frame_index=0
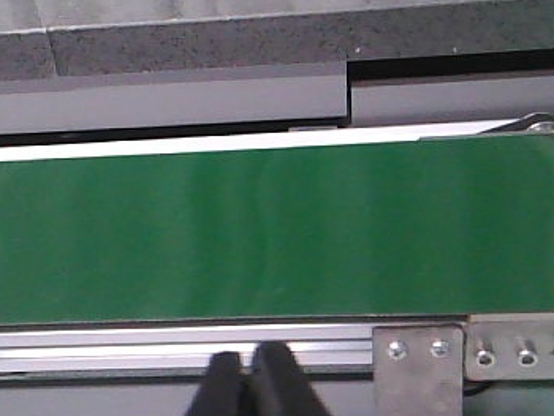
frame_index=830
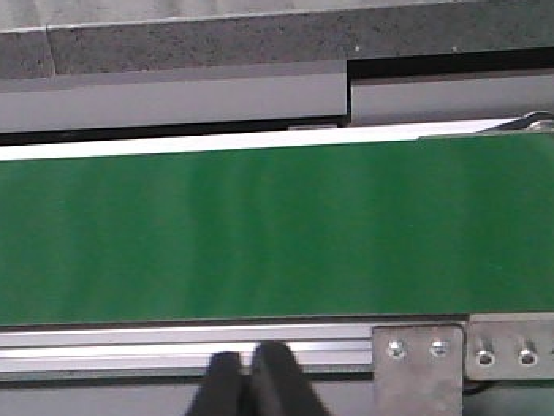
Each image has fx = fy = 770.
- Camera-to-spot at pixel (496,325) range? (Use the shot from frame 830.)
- about 0.28 meters
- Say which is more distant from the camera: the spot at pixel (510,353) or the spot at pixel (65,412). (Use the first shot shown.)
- the spot at pixel (65,412)
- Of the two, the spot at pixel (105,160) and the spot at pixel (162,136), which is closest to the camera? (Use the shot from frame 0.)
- the spot at pixel (105,160)
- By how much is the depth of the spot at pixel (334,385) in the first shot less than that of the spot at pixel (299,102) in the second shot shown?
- 0.26 meters
